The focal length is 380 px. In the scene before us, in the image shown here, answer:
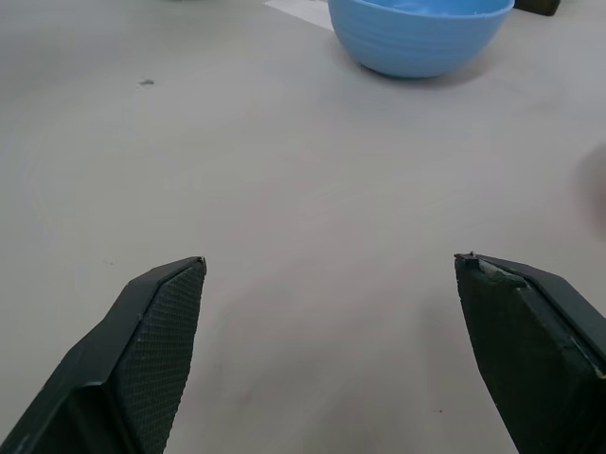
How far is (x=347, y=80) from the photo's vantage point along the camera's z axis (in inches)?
10.61

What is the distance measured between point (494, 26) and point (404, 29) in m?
0.057

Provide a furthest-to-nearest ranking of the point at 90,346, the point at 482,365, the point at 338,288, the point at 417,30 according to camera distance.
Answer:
1. the point at 417,30
2. the point at 338,288
3. the point at 482,365
4. the point at 90,346

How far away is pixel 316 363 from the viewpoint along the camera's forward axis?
114mm

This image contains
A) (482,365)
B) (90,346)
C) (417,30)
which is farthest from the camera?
(417,30)

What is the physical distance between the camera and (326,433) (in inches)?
3.92

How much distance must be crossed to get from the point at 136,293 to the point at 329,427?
0.209ft

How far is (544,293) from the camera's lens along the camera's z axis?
0.070m

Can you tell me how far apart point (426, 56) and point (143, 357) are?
0.813ft

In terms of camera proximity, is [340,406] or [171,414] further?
[340,406]

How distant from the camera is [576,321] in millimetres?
63

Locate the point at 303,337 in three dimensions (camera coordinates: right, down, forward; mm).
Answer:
(2, 36, 121)

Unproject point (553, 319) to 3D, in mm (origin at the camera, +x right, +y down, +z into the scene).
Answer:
(45, 16, 65)

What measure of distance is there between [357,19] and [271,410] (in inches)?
9.23

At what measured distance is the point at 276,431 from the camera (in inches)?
4.00

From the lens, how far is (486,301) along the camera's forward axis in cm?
8.4

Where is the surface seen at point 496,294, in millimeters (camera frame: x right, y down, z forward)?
(43, 15, 80)

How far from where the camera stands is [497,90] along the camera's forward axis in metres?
0.271

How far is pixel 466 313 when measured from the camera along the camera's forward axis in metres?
0.095

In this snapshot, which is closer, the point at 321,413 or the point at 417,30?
the point at 321,413

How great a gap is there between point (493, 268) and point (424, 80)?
0.228 m

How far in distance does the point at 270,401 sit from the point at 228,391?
12mm

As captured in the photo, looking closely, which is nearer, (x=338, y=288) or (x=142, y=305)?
(x=142, y=305)
